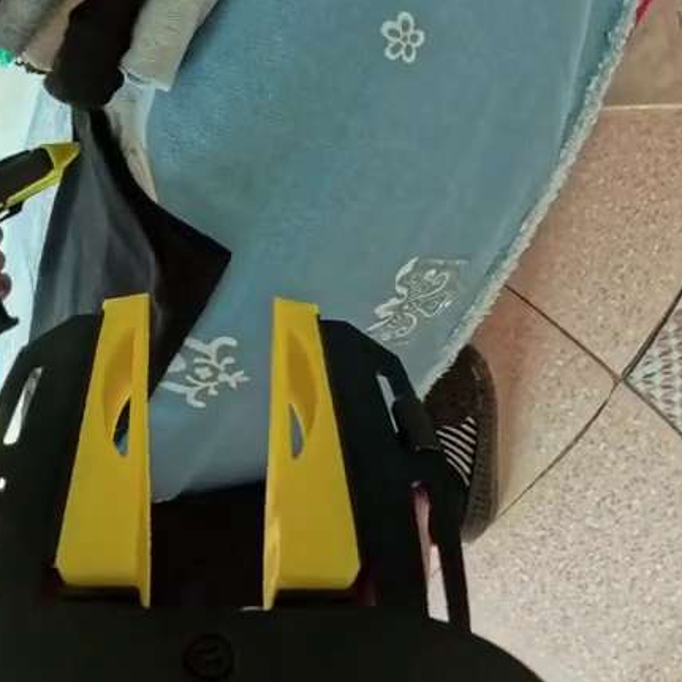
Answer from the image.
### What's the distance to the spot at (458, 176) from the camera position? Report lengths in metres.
0.352 metres

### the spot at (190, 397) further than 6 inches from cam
Yes

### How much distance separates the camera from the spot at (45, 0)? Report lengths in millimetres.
158 millimetres

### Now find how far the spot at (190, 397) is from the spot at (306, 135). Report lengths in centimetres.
23.4 centimetres

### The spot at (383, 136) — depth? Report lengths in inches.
11.3 inches

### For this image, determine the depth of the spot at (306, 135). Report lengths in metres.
0.264 metres

